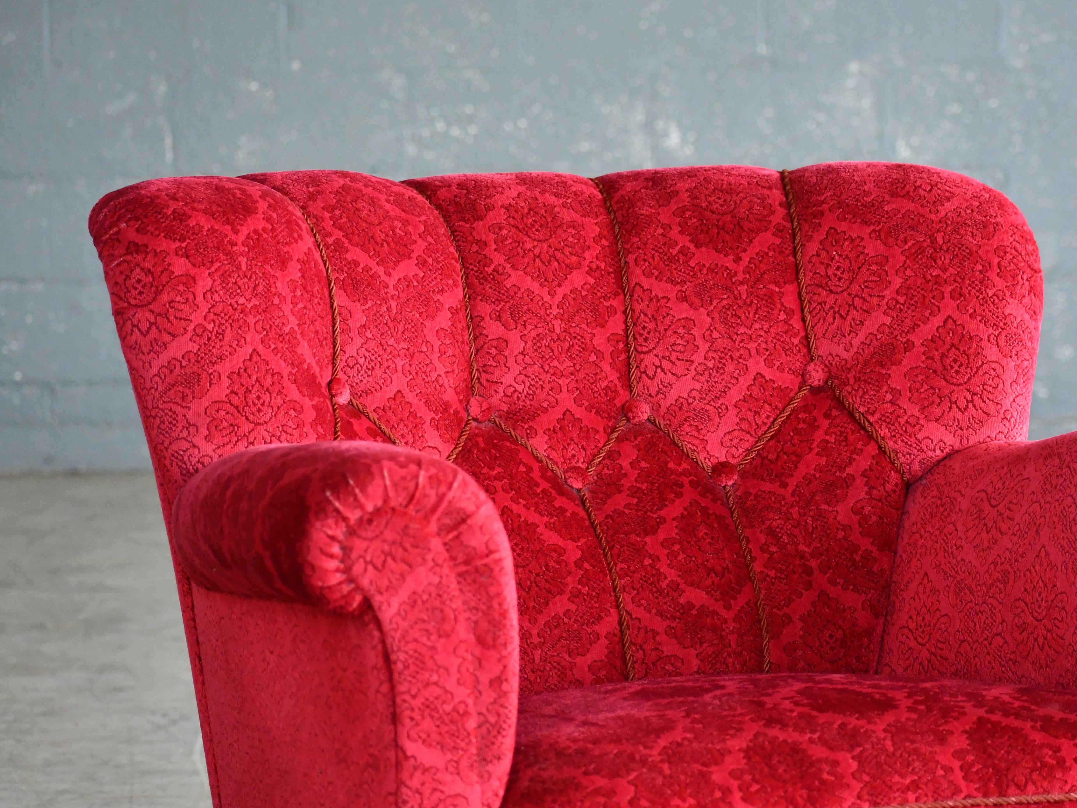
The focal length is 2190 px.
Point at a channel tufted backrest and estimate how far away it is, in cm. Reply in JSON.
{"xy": [604, 376], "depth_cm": 175.8}
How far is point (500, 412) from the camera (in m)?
1.734
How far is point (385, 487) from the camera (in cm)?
130.6
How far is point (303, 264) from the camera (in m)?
1.625
